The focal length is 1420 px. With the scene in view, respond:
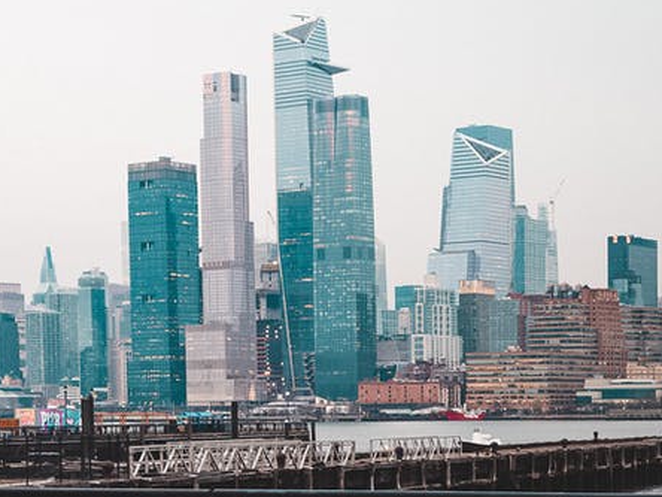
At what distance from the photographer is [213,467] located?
200ft

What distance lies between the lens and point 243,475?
5691 centimetres

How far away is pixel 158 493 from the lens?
672 inches

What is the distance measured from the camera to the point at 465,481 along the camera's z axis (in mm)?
72478

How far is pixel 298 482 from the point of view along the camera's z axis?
191 ft

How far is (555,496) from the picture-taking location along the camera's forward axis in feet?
50.8

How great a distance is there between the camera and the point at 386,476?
65097 mm

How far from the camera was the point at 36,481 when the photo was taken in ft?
181

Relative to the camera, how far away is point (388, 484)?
65031 millimetres

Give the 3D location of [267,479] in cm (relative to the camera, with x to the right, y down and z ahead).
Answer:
(-255, 944, 5814)
